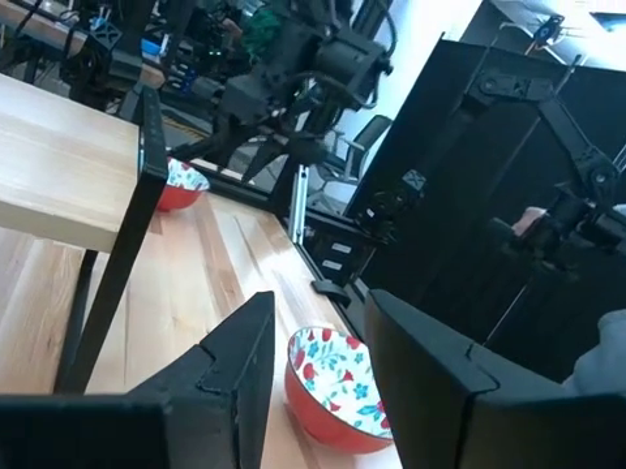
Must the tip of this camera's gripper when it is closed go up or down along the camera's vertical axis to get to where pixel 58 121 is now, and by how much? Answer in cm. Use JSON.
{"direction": "up", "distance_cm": 9.2}

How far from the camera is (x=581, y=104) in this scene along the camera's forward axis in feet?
6.59

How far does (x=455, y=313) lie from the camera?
2400 millimetres

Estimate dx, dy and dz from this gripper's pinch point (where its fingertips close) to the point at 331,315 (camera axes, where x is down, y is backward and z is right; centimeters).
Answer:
(8.5, -43.7, 2.0)

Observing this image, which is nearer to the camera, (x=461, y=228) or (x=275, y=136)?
(x=275, y=136)

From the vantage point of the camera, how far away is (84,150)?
9.30 inches

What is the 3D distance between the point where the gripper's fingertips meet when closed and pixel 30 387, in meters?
0.24

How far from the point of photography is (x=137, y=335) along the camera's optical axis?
340mm

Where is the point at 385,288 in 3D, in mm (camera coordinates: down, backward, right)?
(360, -2834, 474)

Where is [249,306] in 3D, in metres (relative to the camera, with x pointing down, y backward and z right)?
(0.016, -0.093, -0.014)

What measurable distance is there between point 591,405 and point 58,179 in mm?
214

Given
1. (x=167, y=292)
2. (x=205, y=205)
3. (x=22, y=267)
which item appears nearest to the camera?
(x=22, y=267)

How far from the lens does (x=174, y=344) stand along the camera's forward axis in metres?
0.35

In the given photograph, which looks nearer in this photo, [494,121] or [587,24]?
[494,121]

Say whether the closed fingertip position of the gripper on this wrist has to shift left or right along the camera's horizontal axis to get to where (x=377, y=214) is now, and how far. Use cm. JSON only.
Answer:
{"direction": "right", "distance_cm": 13.4}

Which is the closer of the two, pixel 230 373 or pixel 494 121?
pixel 230 373

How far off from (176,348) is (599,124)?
2161 mm

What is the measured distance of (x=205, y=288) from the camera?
0.46 metres

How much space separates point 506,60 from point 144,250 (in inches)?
96.09

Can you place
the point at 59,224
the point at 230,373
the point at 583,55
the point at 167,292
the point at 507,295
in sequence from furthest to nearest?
1. the point at 583,55
2. the point at 507,295
3. the point at 167,292
4. the point at 59,224
5. the point at 230,373

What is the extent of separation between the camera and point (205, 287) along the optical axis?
459mm

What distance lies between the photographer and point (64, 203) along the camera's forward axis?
0.575 feet

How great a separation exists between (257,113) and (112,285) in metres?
0.33

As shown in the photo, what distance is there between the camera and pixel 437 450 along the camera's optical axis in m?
0.07

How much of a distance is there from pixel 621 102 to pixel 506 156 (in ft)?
1.72

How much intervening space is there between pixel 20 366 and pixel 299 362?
0.21 meters

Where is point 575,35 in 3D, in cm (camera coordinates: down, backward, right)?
(-156.7, -345.1, 206.3)
